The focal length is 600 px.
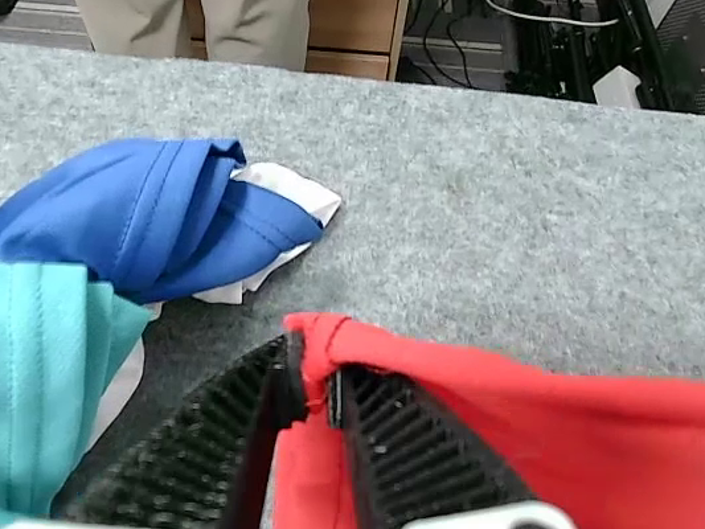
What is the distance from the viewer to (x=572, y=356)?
25.6cm

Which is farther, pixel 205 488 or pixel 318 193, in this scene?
pixel 318 193

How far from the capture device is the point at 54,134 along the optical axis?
1.057 ft

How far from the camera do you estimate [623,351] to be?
0.257 meters

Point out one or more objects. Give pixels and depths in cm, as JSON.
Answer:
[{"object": "blue shirt", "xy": [128, 212], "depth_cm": 21.5}]

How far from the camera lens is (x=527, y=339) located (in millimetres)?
260

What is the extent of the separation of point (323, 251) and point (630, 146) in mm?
171

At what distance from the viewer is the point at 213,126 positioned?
12.82 inches

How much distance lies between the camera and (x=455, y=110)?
1.086ft

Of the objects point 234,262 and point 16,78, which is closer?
point 234,262

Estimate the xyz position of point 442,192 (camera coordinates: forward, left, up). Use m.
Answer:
(0.301, -0.045, 0.036)

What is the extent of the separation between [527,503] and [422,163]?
244 millimetres

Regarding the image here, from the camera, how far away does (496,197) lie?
299mm

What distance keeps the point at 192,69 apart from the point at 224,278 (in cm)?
16.3

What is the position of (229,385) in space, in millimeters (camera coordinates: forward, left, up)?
(110, 23, -22)

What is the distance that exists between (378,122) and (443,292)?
10.9cm

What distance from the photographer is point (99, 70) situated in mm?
347
